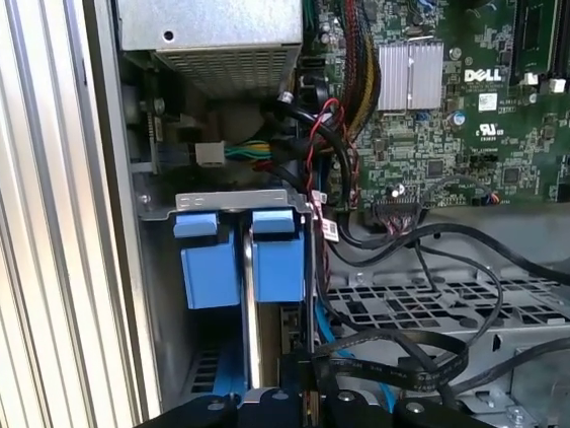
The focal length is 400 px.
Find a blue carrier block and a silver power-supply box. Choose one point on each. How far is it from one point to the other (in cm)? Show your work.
Blue carrier block: at (213, 286), depth: about 16.9 cm
Silver power-supply box: at (233, 48), depth: about 14.0 cm
Gap in the image plane: about 8.7 cm
Depth gap = 16.9 - 14.0 = 2.9 cm
Total distance = sqrt(gap in the image plane^2 + depth gap^2) = sqrt(8.7^2 + 2.9^2) = 9.2 cm
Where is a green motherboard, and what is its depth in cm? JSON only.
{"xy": [511, 126], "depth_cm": 29.3}
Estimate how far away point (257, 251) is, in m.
0.17
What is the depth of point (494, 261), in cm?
32.5
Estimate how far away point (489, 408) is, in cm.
24.1
